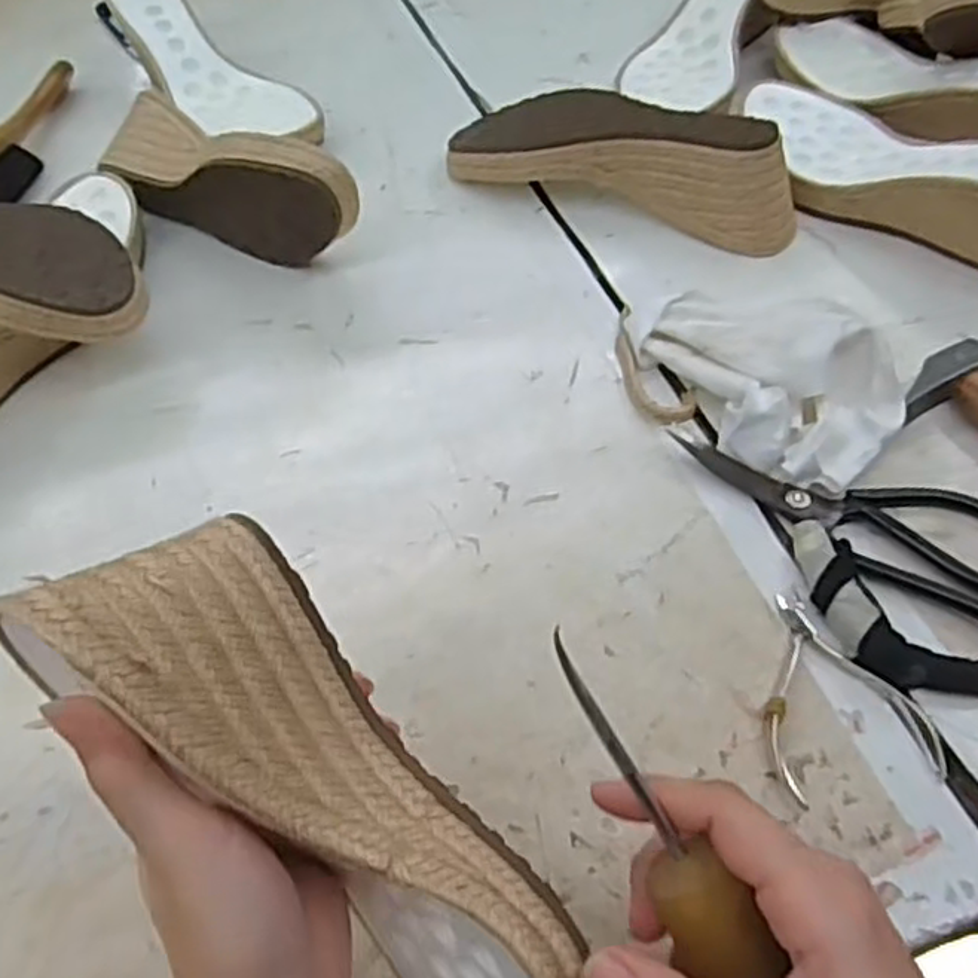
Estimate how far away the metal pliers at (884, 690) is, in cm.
41.8
